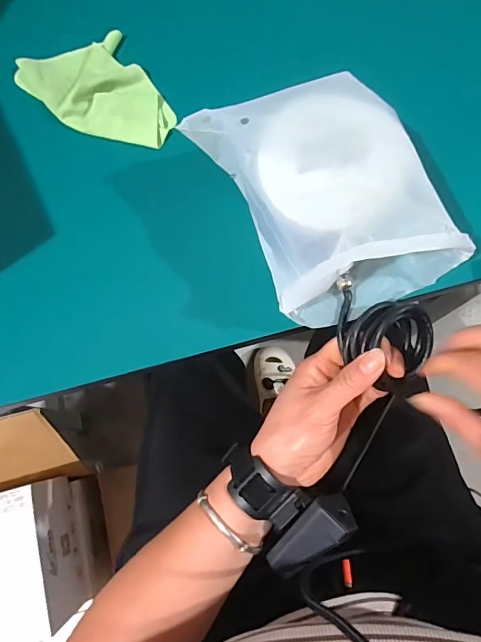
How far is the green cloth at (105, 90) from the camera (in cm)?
37.4
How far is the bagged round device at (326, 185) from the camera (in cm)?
30.3
